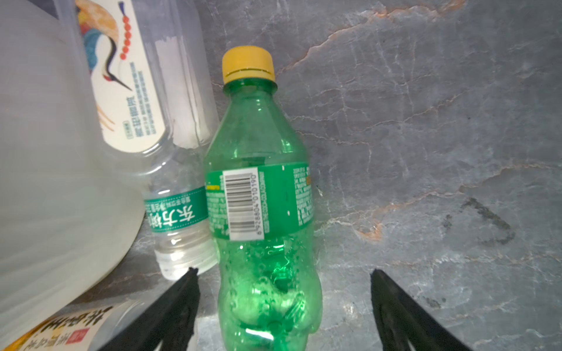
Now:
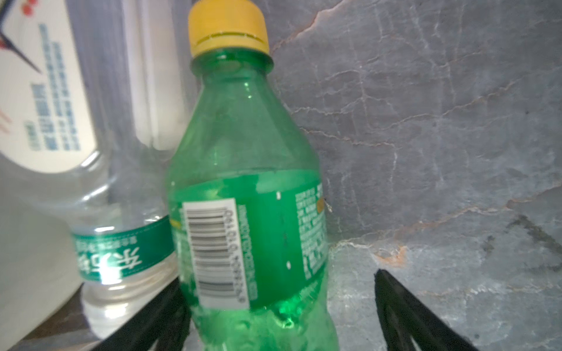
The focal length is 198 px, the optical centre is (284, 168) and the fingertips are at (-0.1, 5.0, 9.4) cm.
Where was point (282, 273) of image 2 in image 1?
[285, 217]
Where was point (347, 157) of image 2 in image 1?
[333, 153]
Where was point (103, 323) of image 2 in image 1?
[169, 266]
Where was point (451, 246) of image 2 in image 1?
[418, 223]
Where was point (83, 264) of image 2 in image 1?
[157, 220]
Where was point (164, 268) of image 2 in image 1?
[203, 227]
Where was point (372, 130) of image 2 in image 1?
[352, 132]
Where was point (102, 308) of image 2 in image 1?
[169, 254]
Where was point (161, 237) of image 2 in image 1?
[202, 203]
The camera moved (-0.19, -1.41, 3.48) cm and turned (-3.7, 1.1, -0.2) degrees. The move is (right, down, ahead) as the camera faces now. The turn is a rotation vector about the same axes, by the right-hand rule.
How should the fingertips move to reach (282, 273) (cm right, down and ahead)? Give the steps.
Same point in image 1: (285, 217)
Lens distortion: small
Corrected for the turn = (285, 217) rotated by (3.7, -1.1, 0.2) degrees = (281, 204)
Parallax in y = 204 − 273 = -69 px
Pixels from centre = 204 − 168 = 36 px
Depth = (focal length × move down − pixels from centre × move ahead) ÷ parallax = (198 × (-1.41) − 36 × 3.48) ÷ (-69) = (-279.18 − 125.28) ÷ (-69) = -404.46 ÷ (-69) = 5.9 cm
Right of the camera ≈ 0.0 cm
Down from the camera ≈ 2.9 cm
From the fingertips = (right, down, depth) − fingertips = (0.0, 2.9, 5.9) − (-0.1, 5.0, 9.4) = (0.1, -2.1, -3.5) cm
Between the fingers? no
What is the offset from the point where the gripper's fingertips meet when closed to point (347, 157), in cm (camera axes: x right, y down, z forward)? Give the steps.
Same point in image 1: (333, 153)
Lens distortion: small
Corrected for the turn = (333, 153) rotated by (3.7, -1.1, 0.2) degrees = (329, 140)
Parallax in x = 329 − 347 = -18 px
Pixels from centre = 329 − 284 = 45 px
Depth = (focal length × move right − pixels from centre × move ahead) ÷ parallax = (198 × (-0.19) − 45 × 3.48) ÷ (-18) = (-37.62 − 156.6) ÷ (-18) = -194.22 ÷ (-18) = 10.8 cm
Right of the camera = (x − centre x) × depth ÷ focal length = (347 − 284) × 10.8 ÷ 198 = 3.4 cm
Down from the camera = (y − centre y) × depth ÷ focal length = (157 − 168) × 10.8 ÷ 198 = -0.6 cm
From the fingertips = (right, down, depth) − fingertips = (3.4, -0.6, 10.8) − (-0.1, 5.0, 9.4) = (3.5, -5.6, 1.4) cm
Between the fingers? no
